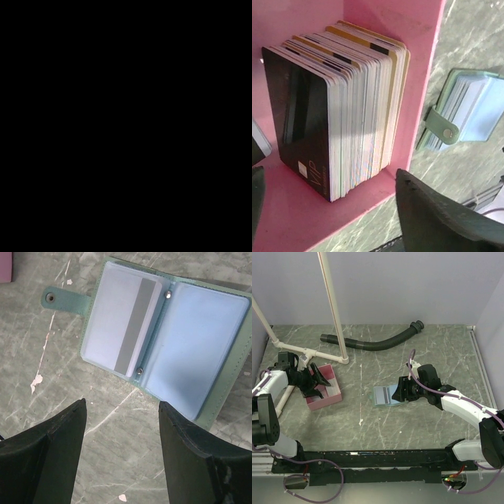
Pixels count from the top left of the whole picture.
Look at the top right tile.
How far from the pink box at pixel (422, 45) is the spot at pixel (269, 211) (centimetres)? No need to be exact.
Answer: I get 13 cm.
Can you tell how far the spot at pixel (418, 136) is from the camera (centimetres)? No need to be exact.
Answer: 35 cm or so.
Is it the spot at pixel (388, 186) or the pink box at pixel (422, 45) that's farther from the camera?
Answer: the spot at pixel (388, 186)
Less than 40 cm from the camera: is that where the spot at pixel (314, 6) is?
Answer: Yes
